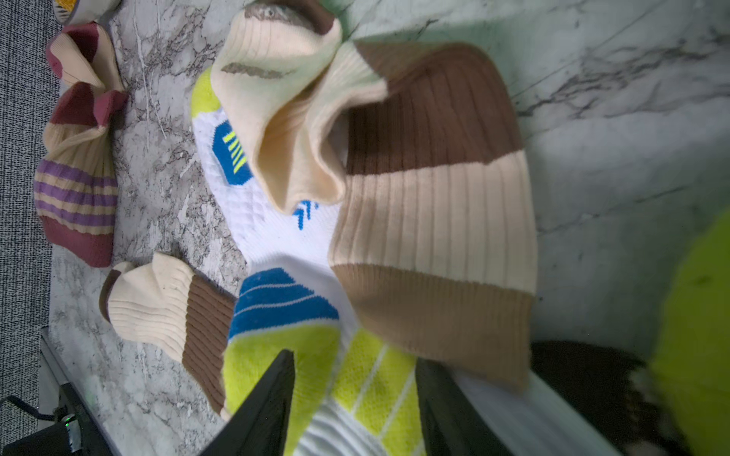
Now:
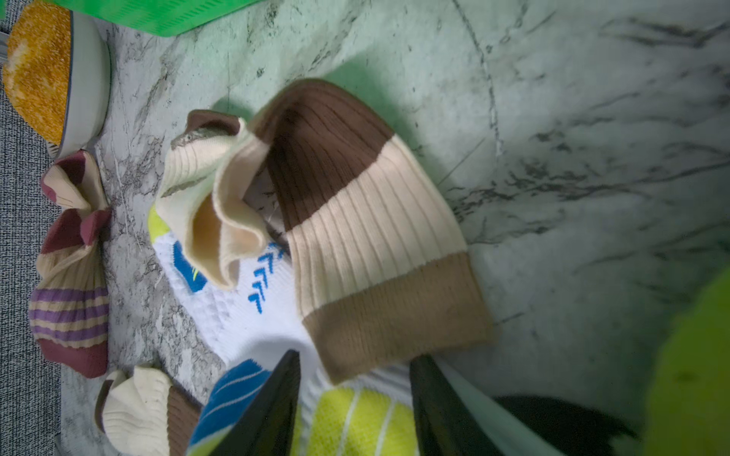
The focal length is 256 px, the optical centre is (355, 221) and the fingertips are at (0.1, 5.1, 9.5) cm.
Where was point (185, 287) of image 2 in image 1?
[221, 176]
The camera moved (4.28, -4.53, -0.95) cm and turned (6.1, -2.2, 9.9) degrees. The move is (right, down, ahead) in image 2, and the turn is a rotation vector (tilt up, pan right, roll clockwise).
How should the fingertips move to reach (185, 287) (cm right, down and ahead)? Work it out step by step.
In image 1: (221, 176)
Lens distortion: small, but non-square pixels can throw off triangulation
Depth by eye ≈ 17.6 cm
Right of the camera ≈ -11.7 cm
Down from the camera ≈ 4.3 cm
From the fingertips = (right, down, depth) − fingertips = (-11.7, 4.3, 17.6) − (0.1, 5.1, 9.5) = (-11.8, -0.8, 8.1) cm
Between the fingers? no
